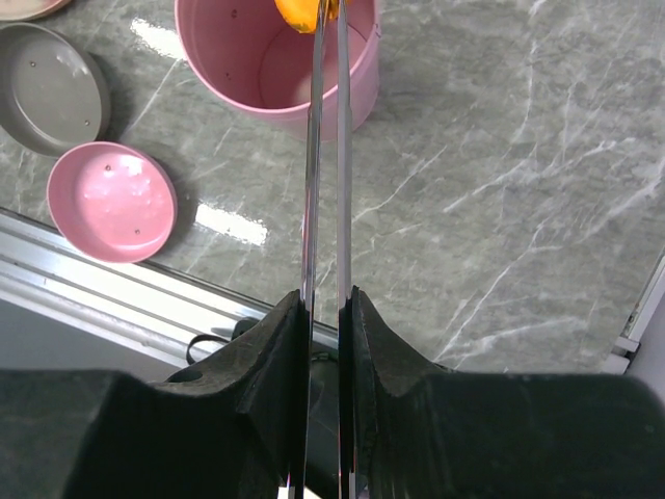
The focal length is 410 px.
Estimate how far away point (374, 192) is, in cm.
37.1
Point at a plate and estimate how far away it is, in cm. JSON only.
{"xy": [54, 90], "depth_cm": 37.6}
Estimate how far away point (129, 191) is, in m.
0.38
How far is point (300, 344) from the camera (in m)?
0.13
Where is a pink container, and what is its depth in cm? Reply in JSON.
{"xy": [243, 51], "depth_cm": 31.2}
